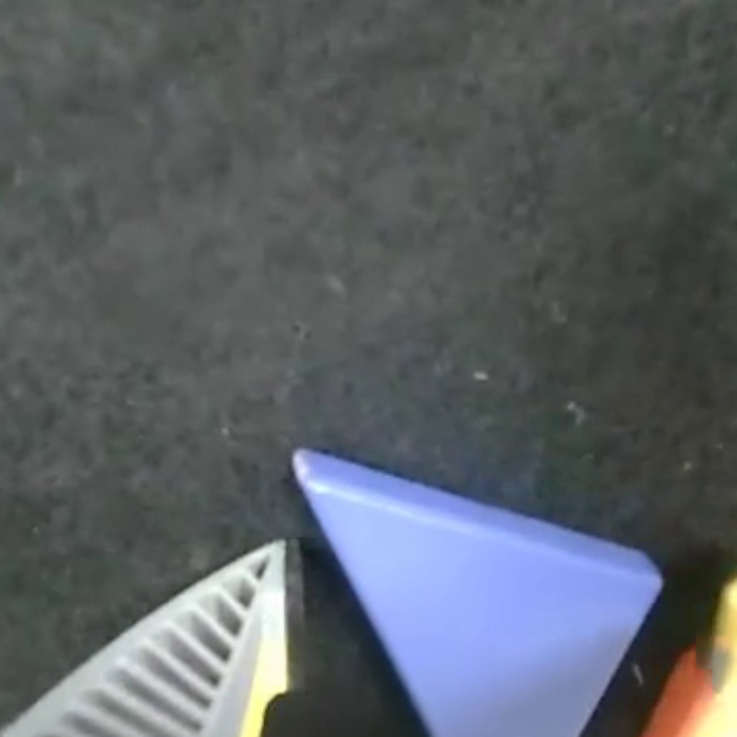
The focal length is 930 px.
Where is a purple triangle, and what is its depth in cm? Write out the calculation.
Position in the image: (505, 614)
Edge pixels: (393, 663), (620, 545)
Span in pixels = √((620 - 393)² + (663 - 545)²) = 256 px
Physical span ≈ 3.1 cm
Depth = focal length × physical span / span in pixels = 930 × 3.1 / 256 = 11.3 cm
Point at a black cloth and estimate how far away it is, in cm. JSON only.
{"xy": [593, 237], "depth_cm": 10.4}
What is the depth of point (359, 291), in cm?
10.3
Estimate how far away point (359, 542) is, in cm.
10.5
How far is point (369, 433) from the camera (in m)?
0.109
